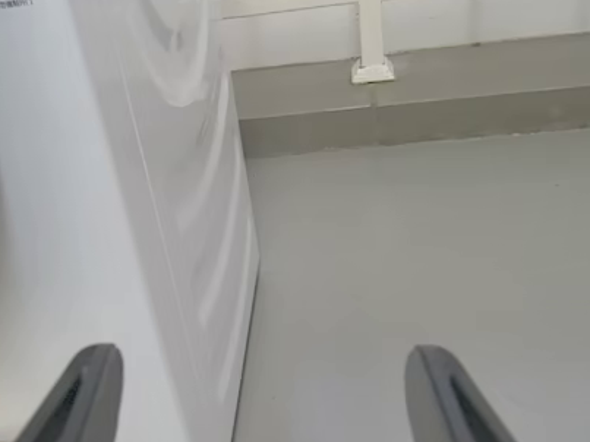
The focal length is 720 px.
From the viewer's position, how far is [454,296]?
0.865 metres

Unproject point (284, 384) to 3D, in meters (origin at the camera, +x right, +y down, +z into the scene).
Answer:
(-0.013, 0.176, 0.770)

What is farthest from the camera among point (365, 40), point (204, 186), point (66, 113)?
point (365, 40)

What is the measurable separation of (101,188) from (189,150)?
0.178 metres

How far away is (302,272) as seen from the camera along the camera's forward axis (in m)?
0.939

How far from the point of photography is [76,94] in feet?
1.293

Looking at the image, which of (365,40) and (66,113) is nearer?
(66,113)

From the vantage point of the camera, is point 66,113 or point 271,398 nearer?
point 66,113

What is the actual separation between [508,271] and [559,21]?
0.654 metres

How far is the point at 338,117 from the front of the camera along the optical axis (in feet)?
3.932

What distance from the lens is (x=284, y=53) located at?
1.333 metres

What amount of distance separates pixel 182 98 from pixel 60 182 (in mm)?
186

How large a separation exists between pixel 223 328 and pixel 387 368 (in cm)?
19.6

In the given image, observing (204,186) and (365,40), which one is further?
(365,40)

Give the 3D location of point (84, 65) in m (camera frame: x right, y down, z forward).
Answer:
(-0.116, -0.086, 0.389)

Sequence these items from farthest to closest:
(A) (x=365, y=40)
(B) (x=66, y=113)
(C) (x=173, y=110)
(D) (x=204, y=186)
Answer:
1. (A) (x=365, y=40)
2. (D) (x=204, y=186)
3. (C) (x=173, y=110)
4. (B) (x=66, y=113)

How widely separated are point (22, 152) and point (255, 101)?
0.865 meters

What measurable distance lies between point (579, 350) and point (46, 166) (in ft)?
1.925

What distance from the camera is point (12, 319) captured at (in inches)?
19.04

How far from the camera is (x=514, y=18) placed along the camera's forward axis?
1346mm

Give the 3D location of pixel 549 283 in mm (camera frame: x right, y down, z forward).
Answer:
(296, 74, 865)

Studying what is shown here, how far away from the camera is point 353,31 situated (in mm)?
1301

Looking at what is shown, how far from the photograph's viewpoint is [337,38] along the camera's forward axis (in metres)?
1.312
